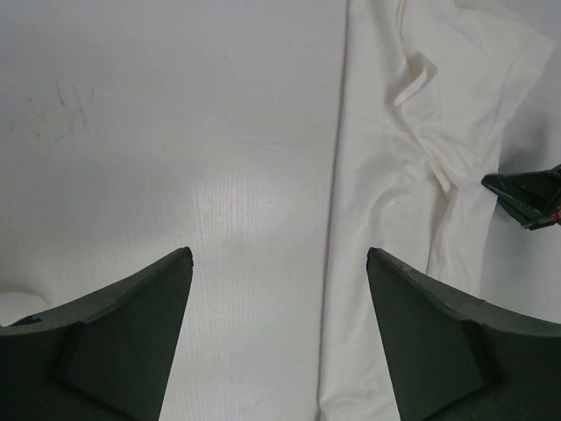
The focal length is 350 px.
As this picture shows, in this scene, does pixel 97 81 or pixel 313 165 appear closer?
pixel 97 81

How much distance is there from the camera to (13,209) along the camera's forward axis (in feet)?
0.802

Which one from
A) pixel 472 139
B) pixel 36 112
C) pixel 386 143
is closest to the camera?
pixel 36 112

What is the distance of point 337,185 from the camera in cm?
36.1

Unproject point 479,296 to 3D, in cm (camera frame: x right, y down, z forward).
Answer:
(28.4, 11.6, 49.5)

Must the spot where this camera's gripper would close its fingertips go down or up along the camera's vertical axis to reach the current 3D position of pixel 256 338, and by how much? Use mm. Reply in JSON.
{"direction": "down", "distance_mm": 105}

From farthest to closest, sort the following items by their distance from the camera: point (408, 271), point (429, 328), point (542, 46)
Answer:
1. point (542, 46)
2. point (408, 271)
3. point (429, 328)

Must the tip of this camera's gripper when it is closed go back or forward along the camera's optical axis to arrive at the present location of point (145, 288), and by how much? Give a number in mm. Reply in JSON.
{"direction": "back", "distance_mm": 49}

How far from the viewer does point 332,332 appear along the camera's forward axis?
15.11 inches

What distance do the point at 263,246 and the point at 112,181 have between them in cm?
14.3

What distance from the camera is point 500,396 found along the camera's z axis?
0.062 metres

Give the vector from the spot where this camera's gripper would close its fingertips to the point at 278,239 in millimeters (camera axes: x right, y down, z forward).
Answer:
(-3, 5, 189)

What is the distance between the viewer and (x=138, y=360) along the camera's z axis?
3.77 inches

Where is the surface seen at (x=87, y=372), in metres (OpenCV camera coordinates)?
(-0.041, 0.033, 0.071)

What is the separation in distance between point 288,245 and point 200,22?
21.2 centimetres

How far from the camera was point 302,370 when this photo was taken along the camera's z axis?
374 mm

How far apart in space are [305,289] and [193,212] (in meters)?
0.142

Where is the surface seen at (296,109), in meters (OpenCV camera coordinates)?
(0.013, -0.102, 0.330)

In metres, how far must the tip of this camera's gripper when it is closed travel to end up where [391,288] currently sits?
0.050

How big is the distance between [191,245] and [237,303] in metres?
0.074

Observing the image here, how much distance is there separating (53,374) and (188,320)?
263 millimetres

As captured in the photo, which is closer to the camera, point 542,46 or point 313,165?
point 313,165

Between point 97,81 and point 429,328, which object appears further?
point 97,81

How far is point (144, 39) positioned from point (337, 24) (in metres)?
0.183

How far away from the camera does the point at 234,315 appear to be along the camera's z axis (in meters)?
0.330

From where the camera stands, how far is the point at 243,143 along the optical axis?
0.311 metres

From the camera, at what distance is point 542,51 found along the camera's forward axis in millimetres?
485
